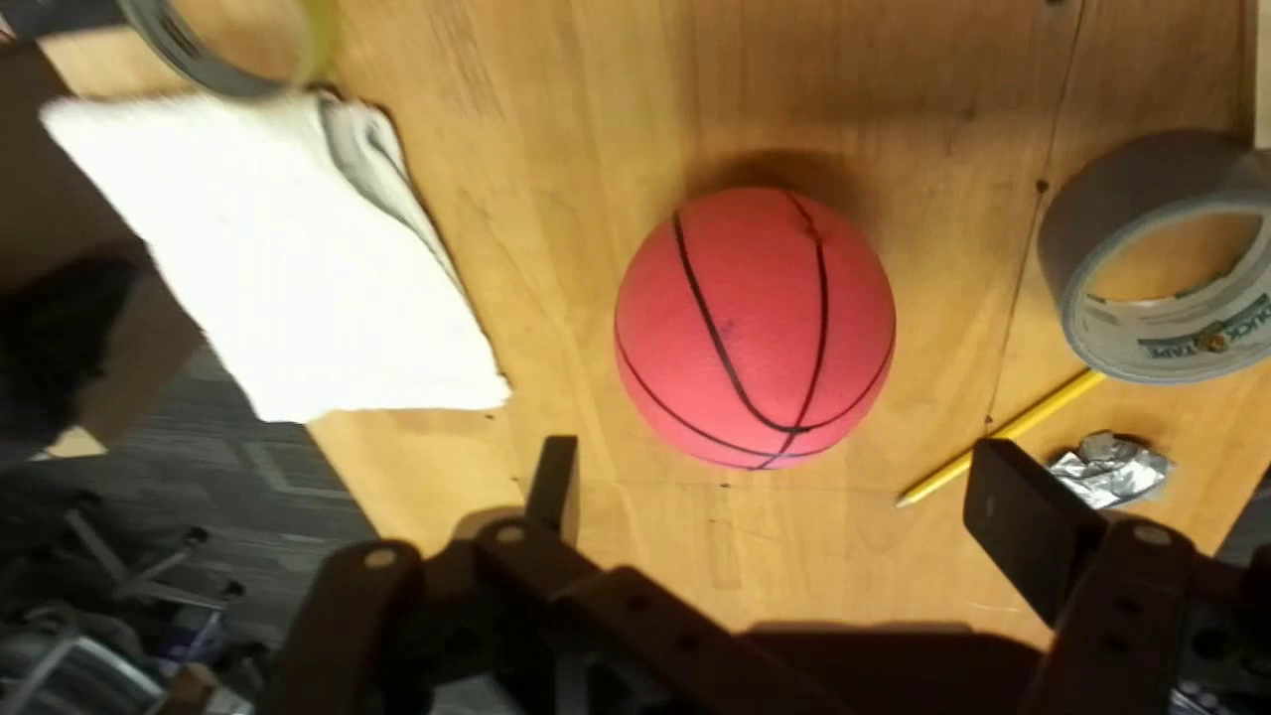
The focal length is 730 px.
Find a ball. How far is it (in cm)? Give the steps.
Pixel: (757, 309)
Edges: (755, 188), (755, 469)
Span in pixels = 469 - 188 = 281 px
Real span ~ 10.5 cm
Depth = focal length * real span / span in pixels = 730 * 10.5 / 281 = 27.3 cm
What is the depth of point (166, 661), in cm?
256.7
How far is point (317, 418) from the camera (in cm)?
50.0
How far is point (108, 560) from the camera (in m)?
2.568
